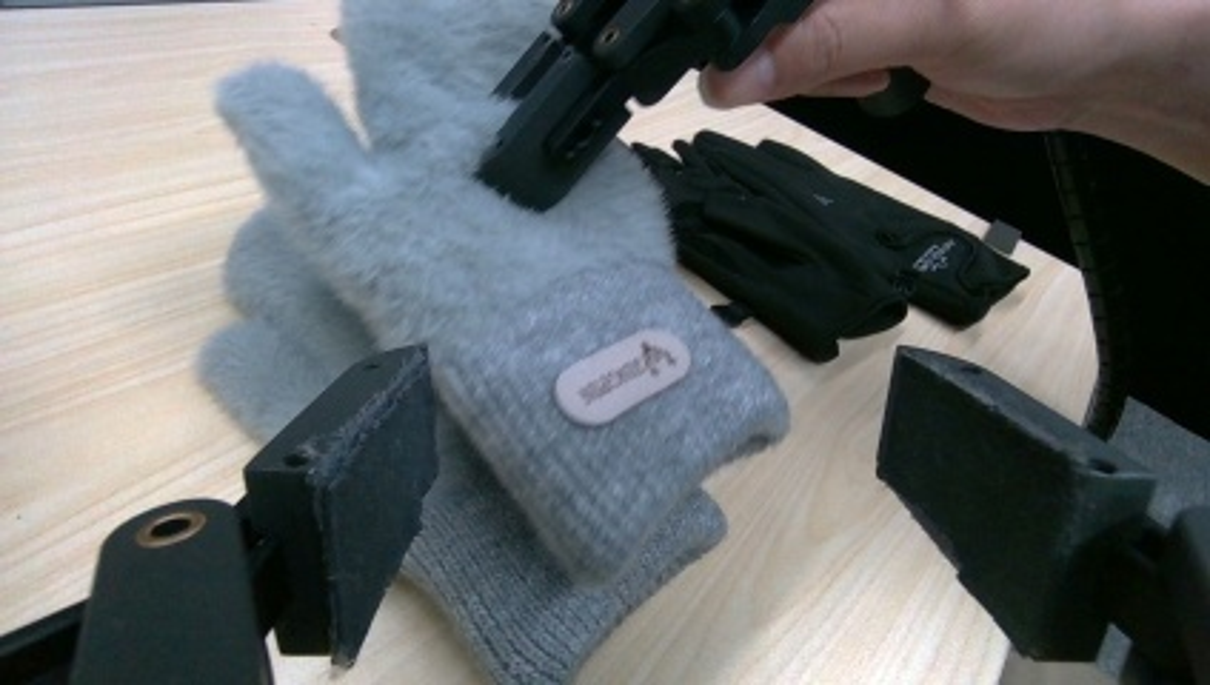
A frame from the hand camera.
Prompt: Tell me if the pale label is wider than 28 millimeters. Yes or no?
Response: No.

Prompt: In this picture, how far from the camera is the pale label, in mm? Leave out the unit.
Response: 142

